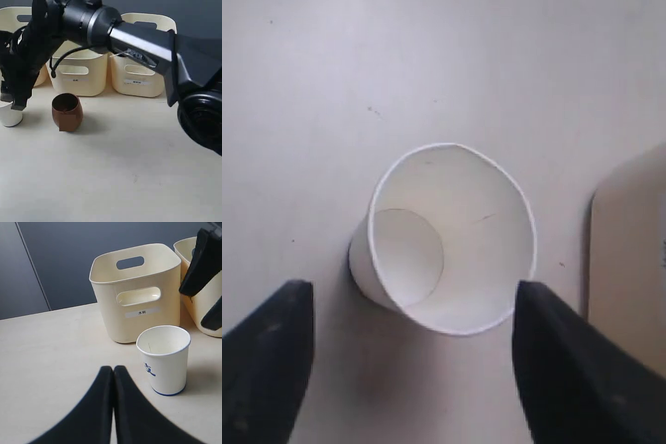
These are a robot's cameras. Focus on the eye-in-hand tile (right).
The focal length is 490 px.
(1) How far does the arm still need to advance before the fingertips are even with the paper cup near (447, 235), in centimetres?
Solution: Roughly 13.8 centimetres
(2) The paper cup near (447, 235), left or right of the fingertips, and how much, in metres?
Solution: 0.017 metres to the right
